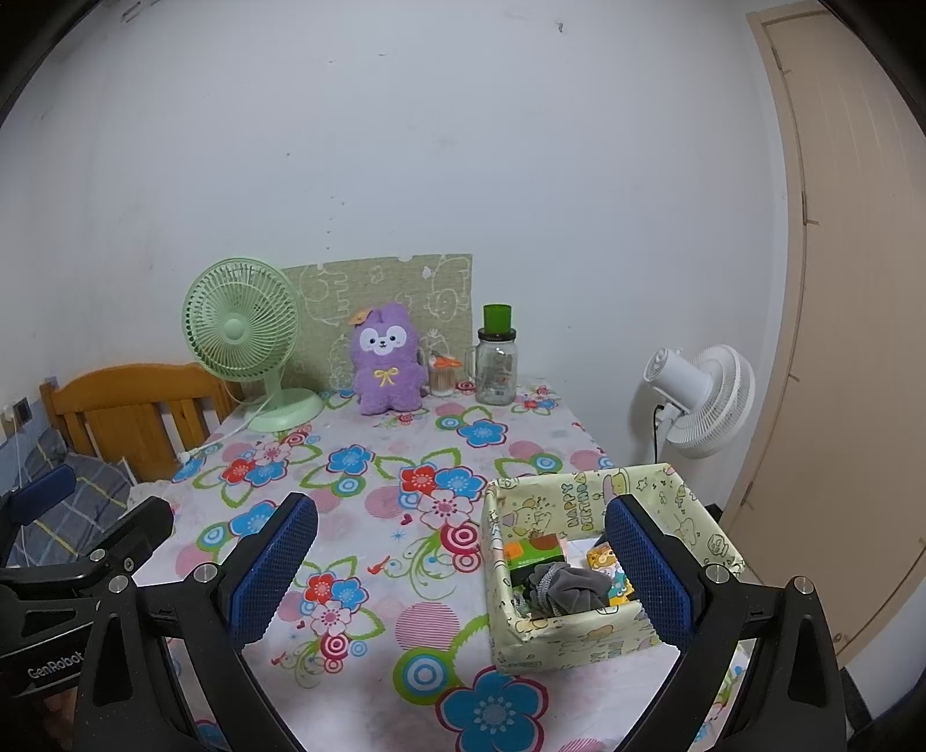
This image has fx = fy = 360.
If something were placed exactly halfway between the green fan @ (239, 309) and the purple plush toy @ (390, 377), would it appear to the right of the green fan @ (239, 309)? yes
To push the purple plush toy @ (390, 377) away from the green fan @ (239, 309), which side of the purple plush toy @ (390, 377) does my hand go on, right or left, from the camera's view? left
